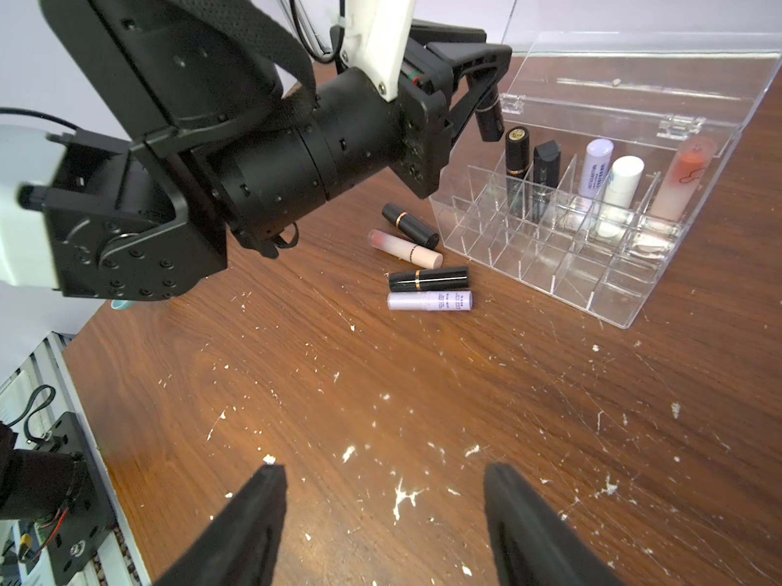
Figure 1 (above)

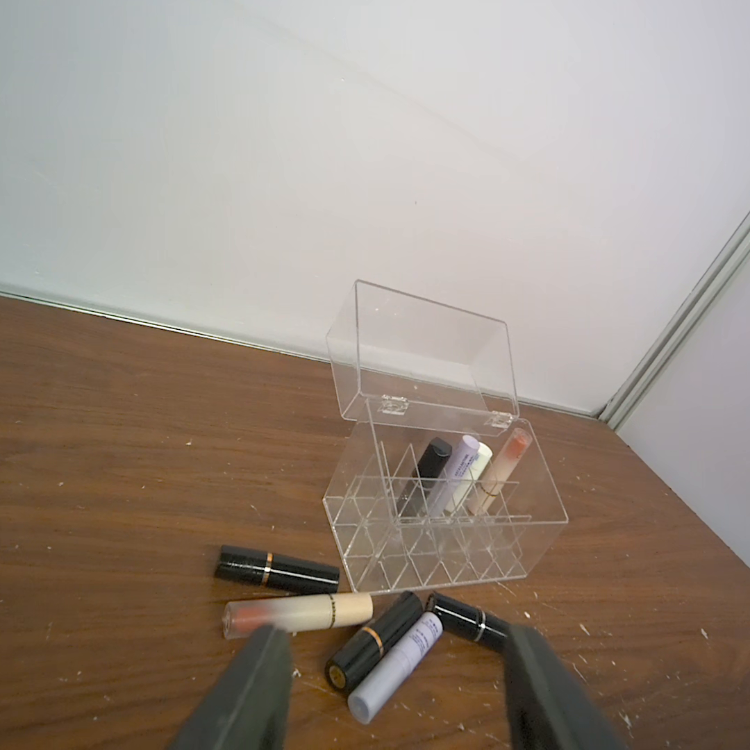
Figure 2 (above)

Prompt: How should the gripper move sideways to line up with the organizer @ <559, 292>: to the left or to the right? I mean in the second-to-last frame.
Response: right

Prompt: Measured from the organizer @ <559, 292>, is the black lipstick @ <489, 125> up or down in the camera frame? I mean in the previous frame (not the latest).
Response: up

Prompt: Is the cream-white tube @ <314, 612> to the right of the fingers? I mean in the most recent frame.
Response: nope

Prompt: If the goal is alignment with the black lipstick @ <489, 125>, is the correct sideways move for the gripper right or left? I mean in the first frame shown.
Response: right

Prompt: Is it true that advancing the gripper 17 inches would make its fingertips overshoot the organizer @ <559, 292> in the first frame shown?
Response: yep

